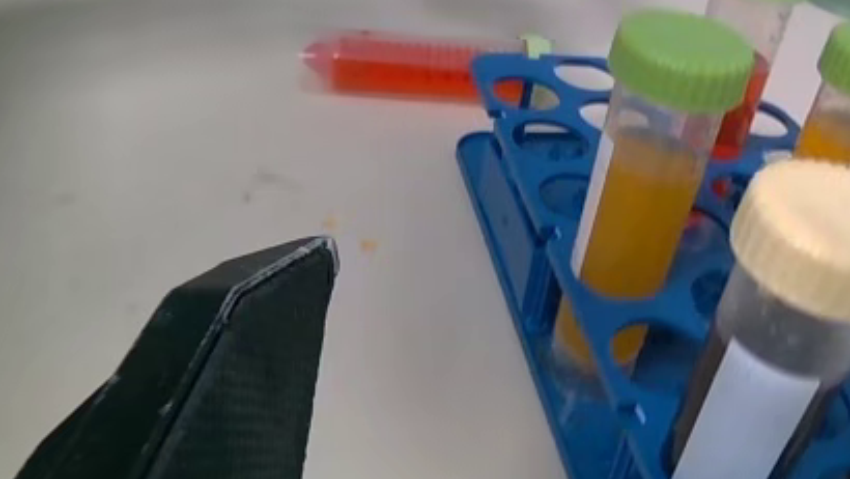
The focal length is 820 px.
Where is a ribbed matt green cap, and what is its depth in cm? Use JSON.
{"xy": [687, 61], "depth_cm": 18.6}
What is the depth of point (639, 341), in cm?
22.3
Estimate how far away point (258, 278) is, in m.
0.078
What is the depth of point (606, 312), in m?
0.222
